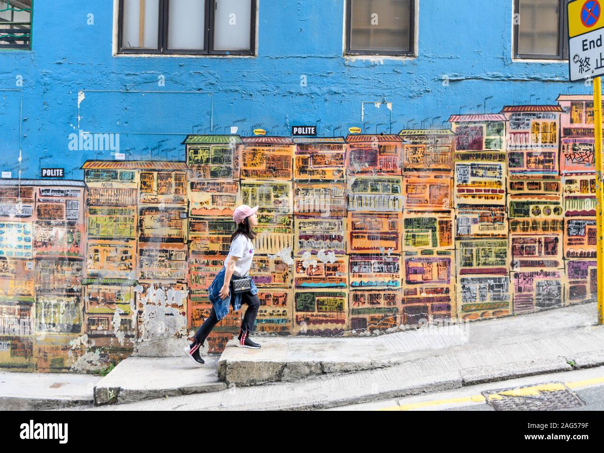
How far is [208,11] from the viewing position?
7.61 metres

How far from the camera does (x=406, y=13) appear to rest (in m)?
7.61

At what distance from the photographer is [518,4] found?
7599 mm

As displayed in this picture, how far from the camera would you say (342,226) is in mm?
7459

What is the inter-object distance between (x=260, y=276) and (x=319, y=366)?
5.47 ft

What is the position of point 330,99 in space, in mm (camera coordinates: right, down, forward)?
(369, -1616, 7432)

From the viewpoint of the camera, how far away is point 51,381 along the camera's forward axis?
23.5 feet

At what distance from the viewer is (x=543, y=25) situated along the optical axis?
7649 millimetres

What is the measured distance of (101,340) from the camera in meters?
7.51

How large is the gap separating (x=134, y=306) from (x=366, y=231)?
10.3 ft

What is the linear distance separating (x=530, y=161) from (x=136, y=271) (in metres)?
5.27

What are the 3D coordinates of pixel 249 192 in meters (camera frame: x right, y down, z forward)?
(-0.67, -0.44, 7.46)

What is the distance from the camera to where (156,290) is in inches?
295

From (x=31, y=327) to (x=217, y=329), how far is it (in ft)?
7.97

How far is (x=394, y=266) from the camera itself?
24.5 ft

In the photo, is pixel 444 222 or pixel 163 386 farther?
pixel 444 222

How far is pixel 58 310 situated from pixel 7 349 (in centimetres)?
83

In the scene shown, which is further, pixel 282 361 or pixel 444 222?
pixel 444 222

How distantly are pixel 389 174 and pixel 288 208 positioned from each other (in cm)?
136

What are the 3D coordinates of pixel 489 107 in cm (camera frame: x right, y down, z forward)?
(240, -152, 748)
